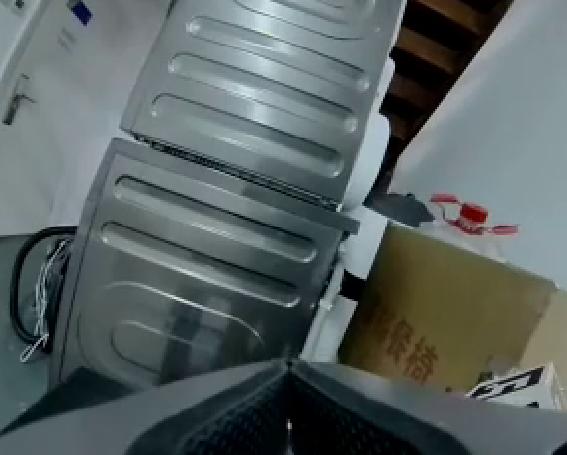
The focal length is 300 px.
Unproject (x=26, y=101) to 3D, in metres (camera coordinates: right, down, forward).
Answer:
(-1.708, -0.815, 1.528)

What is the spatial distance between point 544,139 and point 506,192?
270 millimetres

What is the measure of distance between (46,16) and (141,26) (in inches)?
44.63

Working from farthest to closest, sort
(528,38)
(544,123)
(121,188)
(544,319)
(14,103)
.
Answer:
(14,103)
(528,38)
(544,123)
(121,188)
(544,319)

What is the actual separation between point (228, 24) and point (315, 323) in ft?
2.072

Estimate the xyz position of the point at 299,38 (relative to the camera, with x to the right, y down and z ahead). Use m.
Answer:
(0.032, -0.383, 0.541)

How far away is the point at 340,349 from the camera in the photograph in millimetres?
901

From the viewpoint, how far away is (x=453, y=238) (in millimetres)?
589

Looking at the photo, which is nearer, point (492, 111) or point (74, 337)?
point (74, 337)

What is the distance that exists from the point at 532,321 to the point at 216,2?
790mm

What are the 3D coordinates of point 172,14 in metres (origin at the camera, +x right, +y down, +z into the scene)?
(-0.229, -0.436, 0.513)

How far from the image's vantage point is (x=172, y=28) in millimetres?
514

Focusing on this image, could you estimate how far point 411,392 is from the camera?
75 millimetres

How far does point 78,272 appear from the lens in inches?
21.00

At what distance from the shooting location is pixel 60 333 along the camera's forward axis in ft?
1.765

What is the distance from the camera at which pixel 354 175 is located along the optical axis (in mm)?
593

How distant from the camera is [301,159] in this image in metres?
0.556

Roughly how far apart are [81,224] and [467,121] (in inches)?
73.93

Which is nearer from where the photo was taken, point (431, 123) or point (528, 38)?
point (528, 38)

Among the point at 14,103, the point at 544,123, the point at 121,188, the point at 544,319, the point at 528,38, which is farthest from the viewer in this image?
the point at 14,103

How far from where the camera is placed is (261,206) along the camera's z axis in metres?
0.555

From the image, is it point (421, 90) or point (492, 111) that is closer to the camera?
point (492, 111)

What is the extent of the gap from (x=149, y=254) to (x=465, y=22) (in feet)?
5.801
